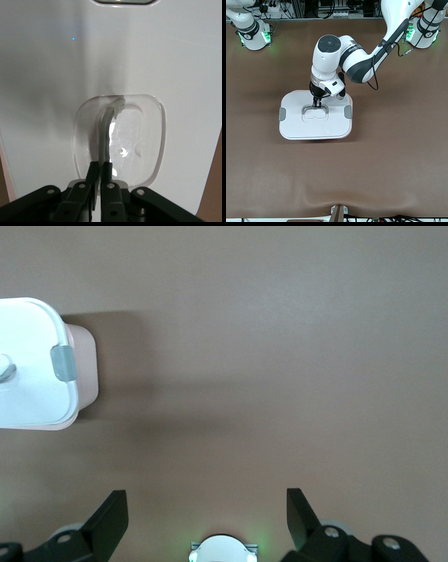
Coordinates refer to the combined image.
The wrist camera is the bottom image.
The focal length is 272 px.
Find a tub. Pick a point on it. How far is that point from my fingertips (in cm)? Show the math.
Where the fingertips would meet: at (207, 493), depth ~ 16.4 cm
Tub: at (86, 369), depth ~ 59.2 cm
Ahead = object depth - fingertip depth = 59.2 - 16.4 = 42.8 cm
Right of the fingertips ~ -29.5 cm
Down from the fingertips ~ -11.5 cm
Straight-line distance = sqrt(ahead**2 + right**2 + down**2) = sqrt(42.8**2 + (-29.5)**2 + (-11.5)**2) = 53.2 cm
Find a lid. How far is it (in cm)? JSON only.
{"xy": [28, 365], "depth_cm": 50.8}
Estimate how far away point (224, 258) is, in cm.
59.4
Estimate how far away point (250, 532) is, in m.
0.738
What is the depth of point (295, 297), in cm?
60.0
